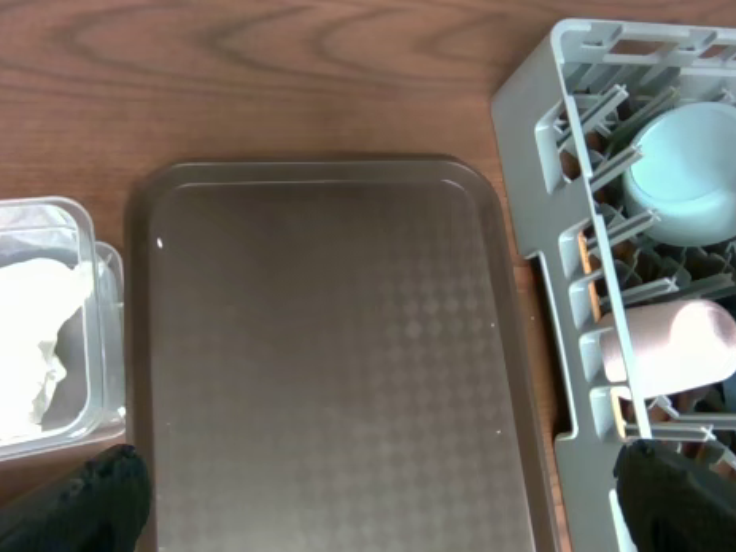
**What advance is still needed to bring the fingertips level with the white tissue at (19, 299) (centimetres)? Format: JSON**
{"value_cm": 21.9}

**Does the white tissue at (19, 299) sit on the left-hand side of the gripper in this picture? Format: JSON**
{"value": true}

